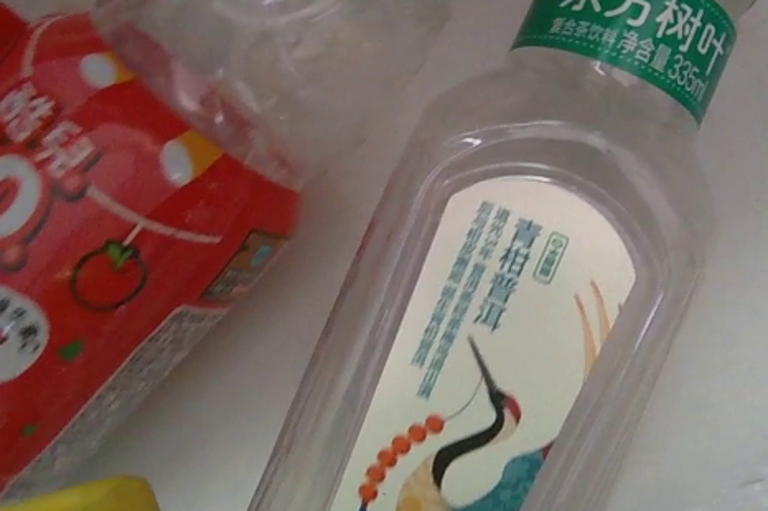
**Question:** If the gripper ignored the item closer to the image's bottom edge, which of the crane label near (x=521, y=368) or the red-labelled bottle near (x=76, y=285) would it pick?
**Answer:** the red-labelled bottle

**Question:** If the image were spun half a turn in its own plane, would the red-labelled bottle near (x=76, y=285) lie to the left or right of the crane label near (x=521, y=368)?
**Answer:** right

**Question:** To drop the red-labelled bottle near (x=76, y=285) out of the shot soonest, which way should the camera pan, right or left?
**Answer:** right

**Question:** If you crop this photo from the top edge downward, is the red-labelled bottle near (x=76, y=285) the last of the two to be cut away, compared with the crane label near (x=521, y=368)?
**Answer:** no

